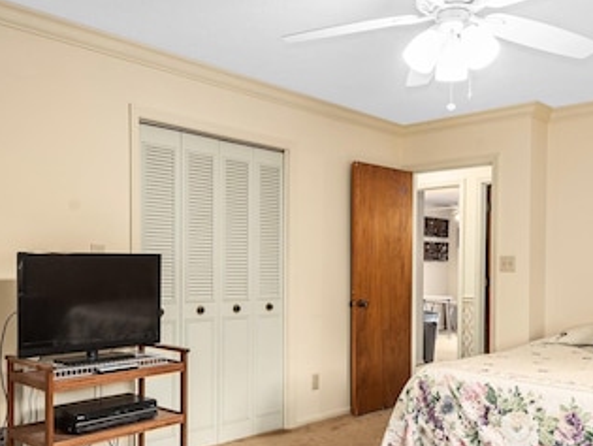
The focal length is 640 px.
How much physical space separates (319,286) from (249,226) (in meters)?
0.81

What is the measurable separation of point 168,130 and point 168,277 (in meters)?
0.88

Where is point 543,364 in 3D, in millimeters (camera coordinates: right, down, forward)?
(1267, 736, 3304)

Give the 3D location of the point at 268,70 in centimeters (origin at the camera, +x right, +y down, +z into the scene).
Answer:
(-18, -93, 410)

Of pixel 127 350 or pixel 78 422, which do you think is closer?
pixel 78 422

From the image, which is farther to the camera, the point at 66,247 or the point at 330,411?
the point at 330,411

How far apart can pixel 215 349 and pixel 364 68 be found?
197 centimetres

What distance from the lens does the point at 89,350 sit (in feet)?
9.75

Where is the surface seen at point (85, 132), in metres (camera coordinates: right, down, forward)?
(-1.12, -0.47, 3.44)

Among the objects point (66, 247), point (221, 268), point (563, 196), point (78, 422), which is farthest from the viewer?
point (563, 196)

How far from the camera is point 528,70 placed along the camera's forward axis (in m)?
4.04

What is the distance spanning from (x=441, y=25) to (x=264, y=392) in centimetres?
285

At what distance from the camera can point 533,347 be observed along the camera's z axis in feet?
13.3

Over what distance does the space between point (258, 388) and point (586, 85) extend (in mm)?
2961

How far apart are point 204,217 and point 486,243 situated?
3.73 m

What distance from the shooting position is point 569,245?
4.86m

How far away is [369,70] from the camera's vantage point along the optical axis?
160 inches

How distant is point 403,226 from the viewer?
5415 mm

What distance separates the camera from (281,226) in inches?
181

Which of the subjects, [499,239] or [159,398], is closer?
[159,398]

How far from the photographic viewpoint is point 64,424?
9.16 feet

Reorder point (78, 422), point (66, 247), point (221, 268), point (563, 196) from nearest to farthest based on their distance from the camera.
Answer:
1. point (78, 422)
2. point (66, 247)
3. point (221, 268)
4. point (563, 196)

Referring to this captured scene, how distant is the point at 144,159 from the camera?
3773 millimetres
